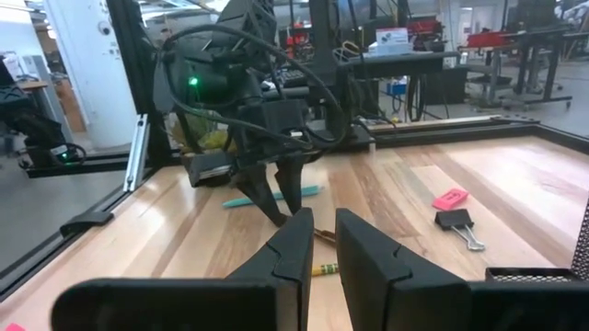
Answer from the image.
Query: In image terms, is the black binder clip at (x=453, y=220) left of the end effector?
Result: no
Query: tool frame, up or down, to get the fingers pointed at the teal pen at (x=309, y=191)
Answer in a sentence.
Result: In the tool frame, pointing straight at the teal pen at (x=309, y=191) requires the gripper to move down.
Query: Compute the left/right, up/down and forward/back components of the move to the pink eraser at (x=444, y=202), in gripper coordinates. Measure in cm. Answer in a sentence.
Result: It's 16.8 cm right, 11.0 cm down and 22.5 cm forward in the gripper's frame.
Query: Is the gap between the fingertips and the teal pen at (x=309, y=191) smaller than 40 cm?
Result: yes
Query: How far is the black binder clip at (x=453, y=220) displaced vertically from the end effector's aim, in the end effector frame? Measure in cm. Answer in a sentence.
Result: Offset is 10.8 cm down.
